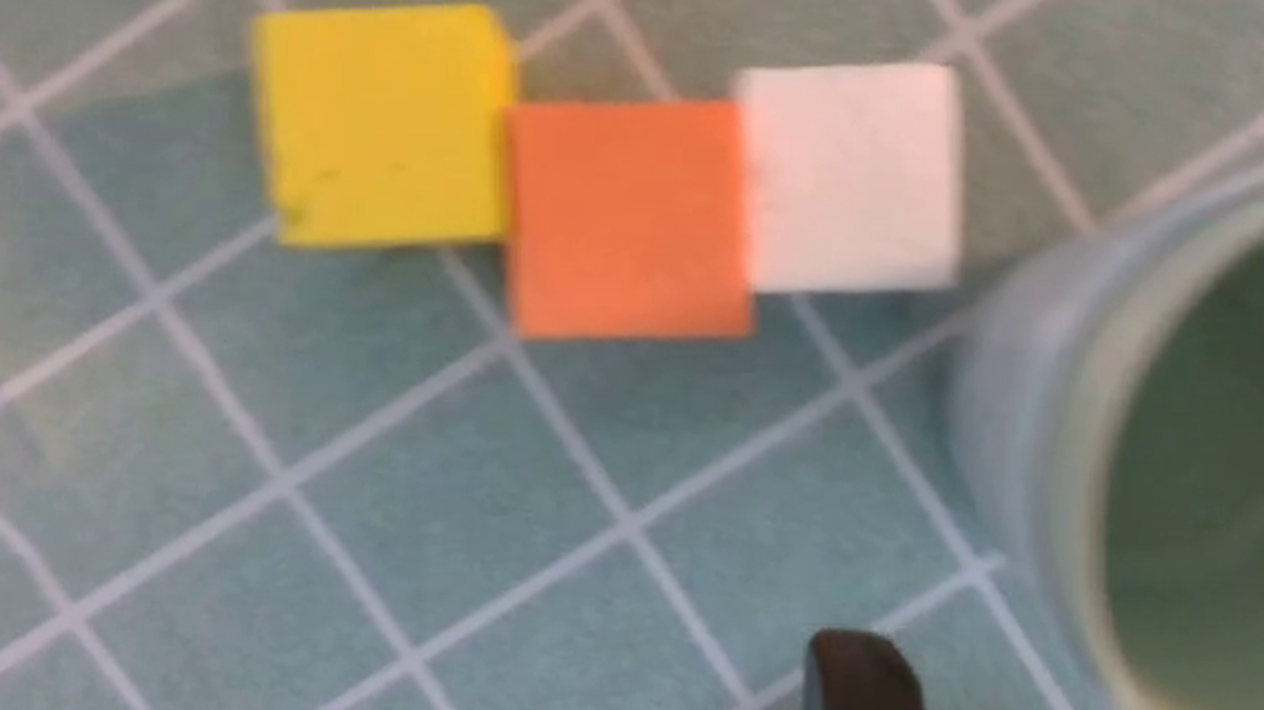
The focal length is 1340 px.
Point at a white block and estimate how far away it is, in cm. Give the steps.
Location: (854, 145)
Opposite edges: (847, 68), (854, 290)
Size in pixels = √((854 - 847)² + (290 - 68)²) = 222 px
Physical size ≈ 3.4 cm
Depth = focal length × physical size / size in pixels = 1340 × 3.4 / 222 = 20.5 cm
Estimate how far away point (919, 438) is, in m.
0.242
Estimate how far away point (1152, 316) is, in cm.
13.9
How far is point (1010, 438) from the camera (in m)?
0.171
